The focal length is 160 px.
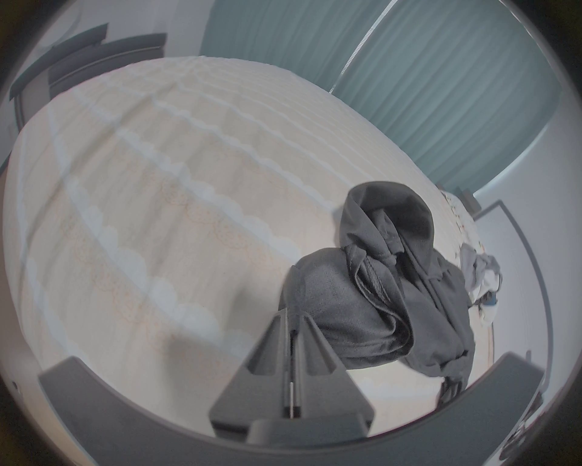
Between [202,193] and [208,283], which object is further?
[202,193]

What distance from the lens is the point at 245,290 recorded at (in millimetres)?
96

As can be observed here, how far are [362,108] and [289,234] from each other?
1558 millimetres

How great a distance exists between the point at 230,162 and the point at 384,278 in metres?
0.173

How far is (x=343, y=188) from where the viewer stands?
20.5 centimetres

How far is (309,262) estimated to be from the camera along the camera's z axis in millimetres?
119

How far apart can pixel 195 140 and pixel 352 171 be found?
0.773 feet

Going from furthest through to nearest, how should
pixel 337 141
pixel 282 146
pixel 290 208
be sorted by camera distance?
1. pixel 337 141
2. pixel 282 146
3. pixel 290 208

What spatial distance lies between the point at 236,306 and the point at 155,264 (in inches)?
2.26

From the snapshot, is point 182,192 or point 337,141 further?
point 337,141

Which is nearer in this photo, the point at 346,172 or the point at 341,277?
the point at 341,277

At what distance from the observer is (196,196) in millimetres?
111

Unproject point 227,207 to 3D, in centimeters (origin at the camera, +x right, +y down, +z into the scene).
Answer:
(-4.9, -2.0, 11.8)

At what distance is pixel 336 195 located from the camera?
188 millimetres

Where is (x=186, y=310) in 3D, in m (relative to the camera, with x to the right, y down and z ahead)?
(-0.060, 0.045, 0.075)

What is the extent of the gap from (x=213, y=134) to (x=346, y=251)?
0.189 meters

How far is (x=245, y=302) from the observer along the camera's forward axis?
0.092m

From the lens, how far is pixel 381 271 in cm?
11.4

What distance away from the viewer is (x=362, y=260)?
11.9 cm

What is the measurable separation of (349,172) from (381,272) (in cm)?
18.2

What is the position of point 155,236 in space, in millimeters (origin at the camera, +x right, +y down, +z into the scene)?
(-89, 2, 85)

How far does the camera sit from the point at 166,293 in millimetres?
74

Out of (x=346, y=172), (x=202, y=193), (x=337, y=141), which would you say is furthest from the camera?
(x=337, y=141)
